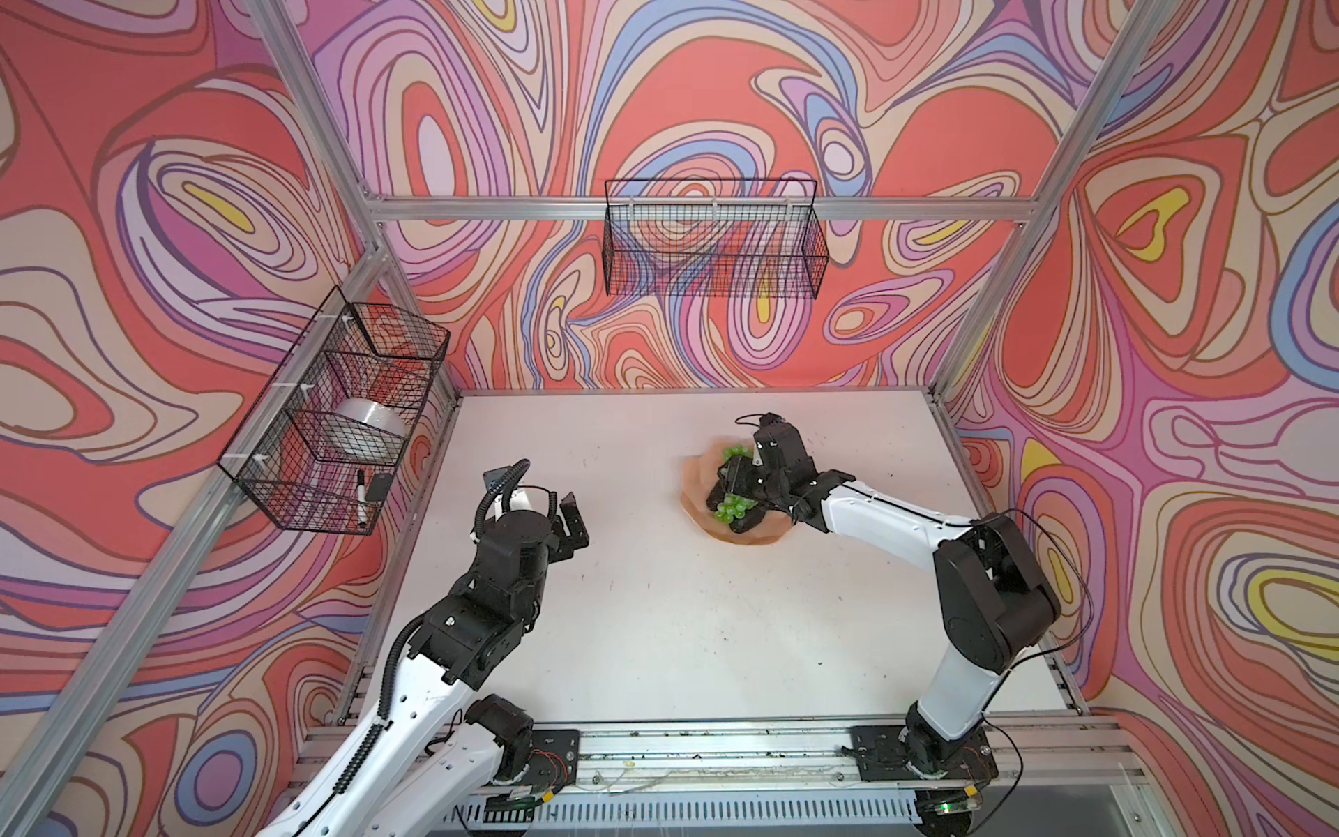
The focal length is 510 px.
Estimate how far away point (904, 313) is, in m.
1.133
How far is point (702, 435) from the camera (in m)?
1.140
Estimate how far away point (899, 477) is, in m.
1.096
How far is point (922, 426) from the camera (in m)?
1.189
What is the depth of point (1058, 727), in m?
0.795
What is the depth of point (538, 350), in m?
1.183
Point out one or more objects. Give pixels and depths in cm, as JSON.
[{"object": "aluminium front rail", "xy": [1053, 752], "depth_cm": 77.0}]
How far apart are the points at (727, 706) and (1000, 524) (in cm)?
50.0
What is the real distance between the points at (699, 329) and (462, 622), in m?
0.822
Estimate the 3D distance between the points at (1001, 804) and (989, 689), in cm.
27.2
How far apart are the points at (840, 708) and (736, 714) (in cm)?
16.2
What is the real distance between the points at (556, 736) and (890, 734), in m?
0.500
